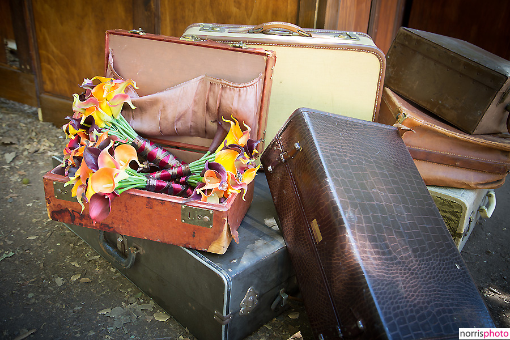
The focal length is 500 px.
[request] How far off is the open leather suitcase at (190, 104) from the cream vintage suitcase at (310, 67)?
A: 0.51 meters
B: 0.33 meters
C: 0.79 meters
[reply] B
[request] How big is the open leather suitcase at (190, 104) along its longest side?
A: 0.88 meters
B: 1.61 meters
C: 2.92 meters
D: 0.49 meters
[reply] D
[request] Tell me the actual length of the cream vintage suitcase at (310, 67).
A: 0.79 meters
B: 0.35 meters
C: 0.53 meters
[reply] C
